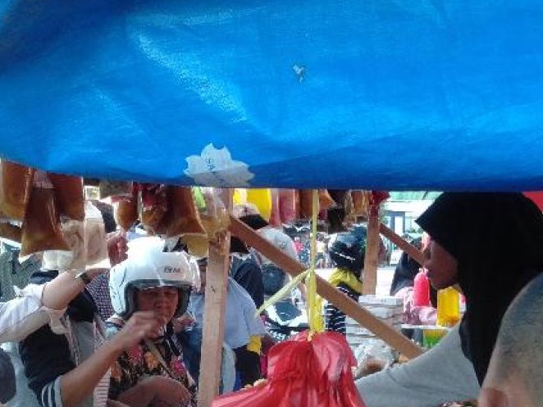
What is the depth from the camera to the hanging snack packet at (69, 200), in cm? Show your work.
Edge pixels: (65, 174), (71, 220)
True span across the view ≈ 14.5 cm
Span in pixels = √((71 - 65)² + (220 - 174)²) = 46 px
Focal length ≈ 830 px
Depth = focal length · true span / span in pixels = 830 · 14.5 / 46 = 261.6 cm
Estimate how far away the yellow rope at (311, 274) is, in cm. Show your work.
Edge pixels: (312, 189), (319, 332)
True span across the view ≈ 23.5 cm
Span in pixels = √((319 - 312)² + (332 - 189)²) = 143 px
Depth = focal length · true span / span in pixels = 830 · 23.5 / 143 = 136.4 cm
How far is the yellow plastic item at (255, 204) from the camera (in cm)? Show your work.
Edge pixels: (233, 203), (272, 203)
True span across the view ≈ 21.0 cm
Span in pixels = 272 - 233 = 39 px
Depth = focal length · true span / span in pixels = 830 · 21.0 / 39 = 446.9 cm
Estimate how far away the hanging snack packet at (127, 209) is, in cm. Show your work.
Edge pixels: (131, 188), (131, 227)
True span across the view ≈ 15.7 cm
Span in pixels = 227 - 188 = 39 px
Depth = focal length · true span / span in pixels = 830 · 15.7 / 39 = 334.1 cm
